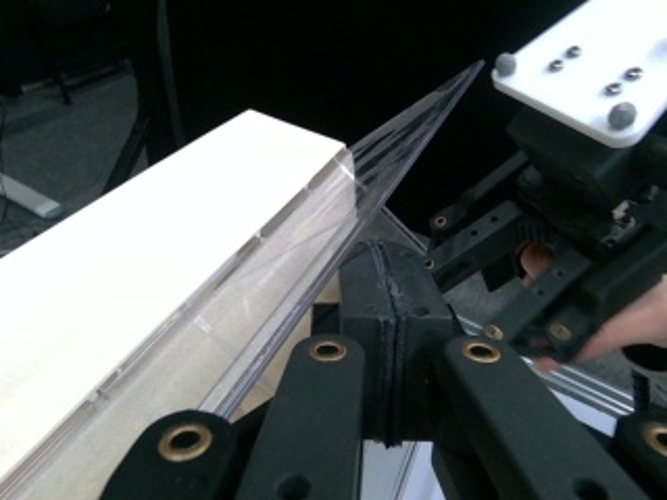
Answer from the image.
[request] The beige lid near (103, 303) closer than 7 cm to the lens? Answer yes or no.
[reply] no
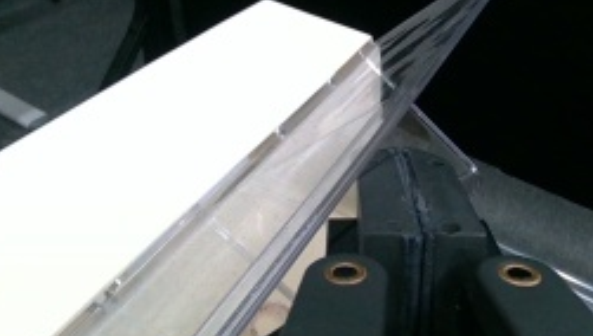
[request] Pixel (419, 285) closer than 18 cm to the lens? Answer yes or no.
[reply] yes
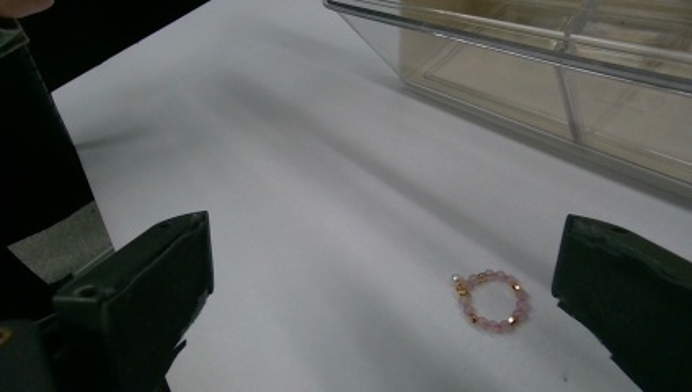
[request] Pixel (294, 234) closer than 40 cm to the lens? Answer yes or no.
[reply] yes
